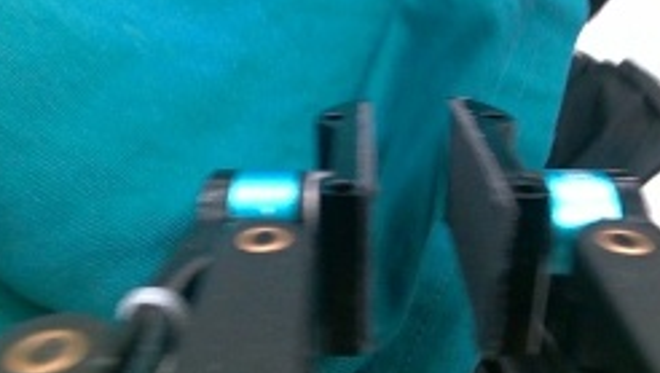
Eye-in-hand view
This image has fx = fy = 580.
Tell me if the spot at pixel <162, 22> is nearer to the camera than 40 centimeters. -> Yes
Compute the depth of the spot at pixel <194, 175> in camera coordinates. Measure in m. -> 0.128 meters from the camera.
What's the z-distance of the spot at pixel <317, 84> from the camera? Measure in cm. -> Maybe 15.9 centimeters.
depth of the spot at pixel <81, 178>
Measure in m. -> About 0.124 meters.
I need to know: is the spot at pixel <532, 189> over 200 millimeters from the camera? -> No
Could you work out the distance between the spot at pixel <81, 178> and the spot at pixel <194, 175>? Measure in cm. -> roughly 2.3 centimeters
